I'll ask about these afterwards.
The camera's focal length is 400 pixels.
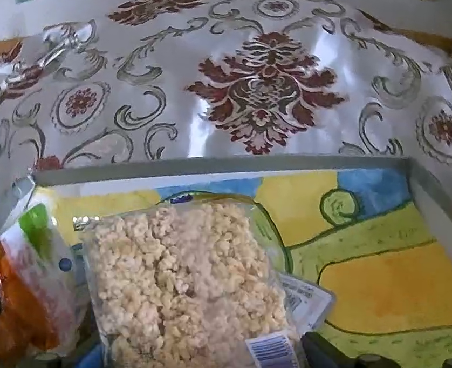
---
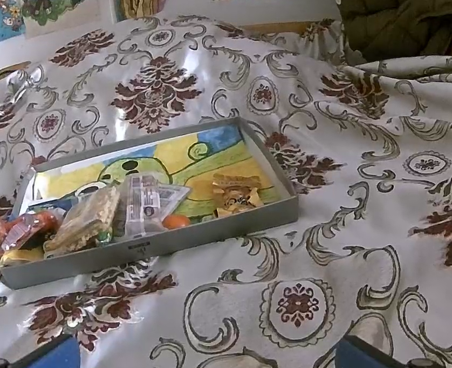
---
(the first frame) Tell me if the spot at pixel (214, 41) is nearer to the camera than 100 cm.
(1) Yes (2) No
1
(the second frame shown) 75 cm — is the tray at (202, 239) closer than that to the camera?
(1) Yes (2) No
1
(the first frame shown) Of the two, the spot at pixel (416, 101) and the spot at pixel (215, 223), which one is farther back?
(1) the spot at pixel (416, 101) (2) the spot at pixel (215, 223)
1
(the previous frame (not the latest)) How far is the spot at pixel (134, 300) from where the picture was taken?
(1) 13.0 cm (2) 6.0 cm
1
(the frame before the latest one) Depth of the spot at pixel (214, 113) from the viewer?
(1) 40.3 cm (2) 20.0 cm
1
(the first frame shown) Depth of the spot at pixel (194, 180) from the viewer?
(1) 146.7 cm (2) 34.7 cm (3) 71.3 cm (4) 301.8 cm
2
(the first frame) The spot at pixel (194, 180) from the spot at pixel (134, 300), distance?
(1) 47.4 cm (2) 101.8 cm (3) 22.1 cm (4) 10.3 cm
3
